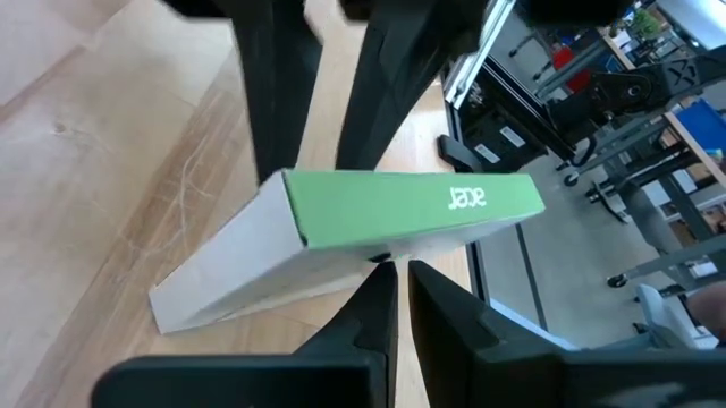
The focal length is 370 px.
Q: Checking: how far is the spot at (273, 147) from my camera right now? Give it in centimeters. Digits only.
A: 11.7
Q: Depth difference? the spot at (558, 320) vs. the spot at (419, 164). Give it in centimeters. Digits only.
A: 191.3
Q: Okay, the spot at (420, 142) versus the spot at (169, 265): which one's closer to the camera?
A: spot at (169, 265)
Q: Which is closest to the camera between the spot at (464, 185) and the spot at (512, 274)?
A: spot at (464, 185)
